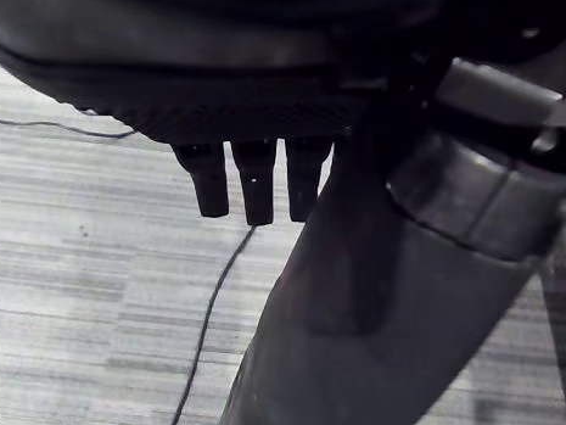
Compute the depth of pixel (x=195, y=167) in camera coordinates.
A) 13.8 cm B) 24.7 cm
A
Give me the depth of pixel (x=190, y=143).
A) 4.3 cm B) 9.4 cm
B
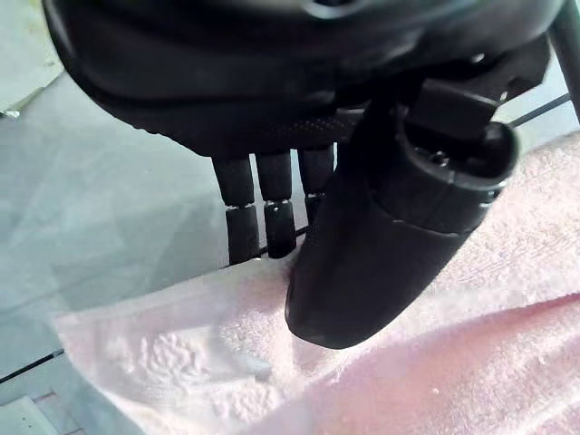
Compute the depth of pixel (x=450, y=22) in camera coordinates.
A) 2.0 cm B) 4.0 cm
B
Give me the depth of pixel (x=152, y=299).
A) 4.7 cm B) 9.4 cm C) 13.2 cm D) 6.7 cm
C
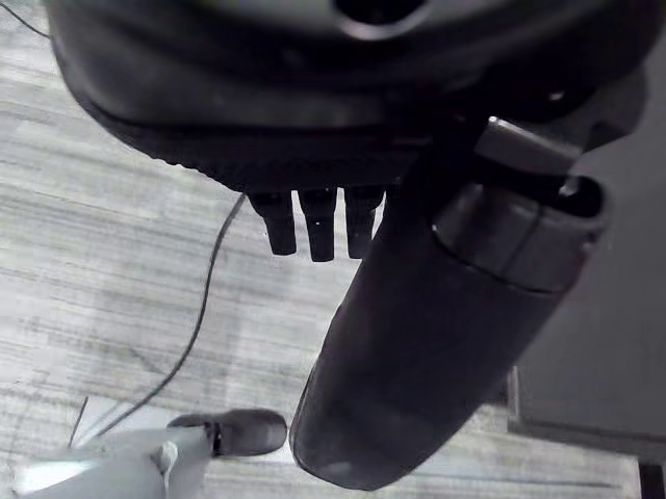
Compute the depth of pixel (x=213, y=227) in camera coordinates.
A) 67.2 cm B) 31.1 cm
A
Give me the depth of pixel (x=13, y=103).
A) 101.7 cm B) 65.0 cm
B
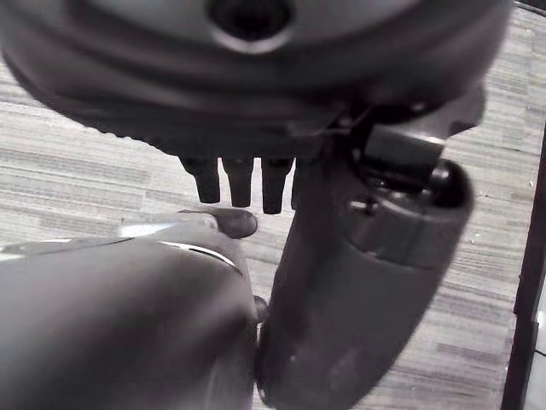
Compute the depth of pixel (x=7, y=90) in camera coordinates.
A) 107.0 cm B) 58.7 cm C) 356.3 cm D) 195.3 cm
B
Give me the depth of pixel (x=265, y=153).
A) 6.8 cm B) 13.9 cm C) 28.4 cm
A
